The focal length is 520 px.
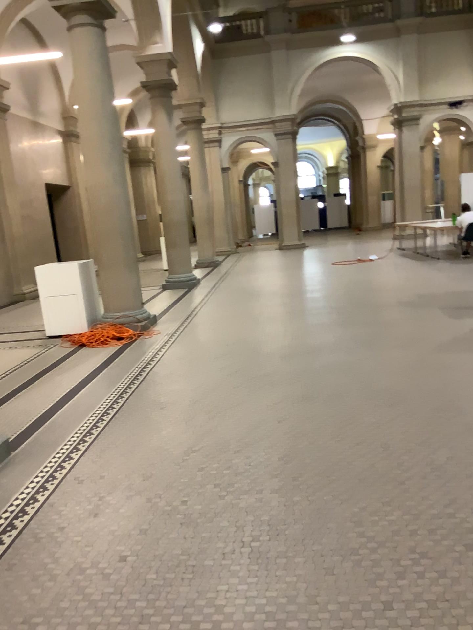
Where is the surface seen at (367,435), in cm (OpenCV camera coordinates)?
(83, 81, 331)

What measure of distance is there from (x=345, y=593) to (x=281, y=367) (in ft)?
9.50

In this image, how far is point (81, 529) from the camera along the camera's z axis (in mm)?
2572

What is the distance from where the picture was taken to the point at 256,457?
3.14m

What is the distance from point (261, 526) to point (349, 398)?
66.7 inches

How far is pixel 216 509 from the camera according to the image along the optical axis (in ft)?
8.66

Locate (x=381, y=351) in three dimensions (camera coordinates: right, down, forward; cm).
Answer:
(140, 42, 500)

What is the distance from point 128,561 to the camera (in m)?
2.31

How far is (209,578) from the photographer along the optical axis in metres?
2.15

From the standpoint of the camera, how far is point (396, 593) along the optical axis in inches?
78.0

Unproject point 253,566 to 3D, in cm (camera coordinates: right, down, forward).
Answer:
(8, 109, 220)

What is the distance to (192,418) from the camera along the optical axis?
383cm

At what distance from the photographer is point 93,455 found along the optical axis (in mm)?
3363

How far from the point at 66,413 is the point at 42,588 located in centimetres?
205

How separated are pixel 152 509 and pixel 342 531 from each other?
3.16 feet

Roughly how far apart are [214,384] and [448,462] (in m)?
2.15

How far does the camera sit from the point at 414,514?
8.02 ft
